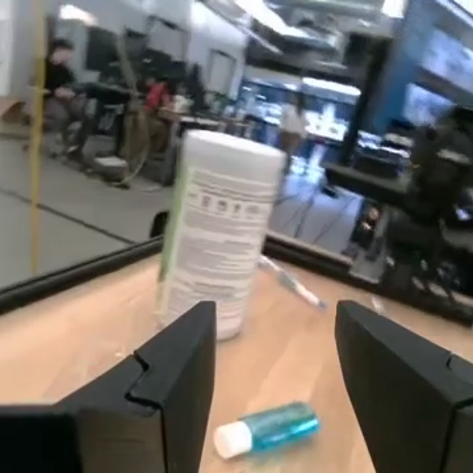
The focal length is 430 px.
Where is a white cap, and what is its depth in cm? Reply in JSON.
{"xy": [233, 434], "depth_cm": 31.1}
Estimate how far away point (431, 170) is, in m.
0.56
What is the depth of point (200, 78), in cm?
528.7
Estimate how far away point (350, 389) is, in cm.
9.7
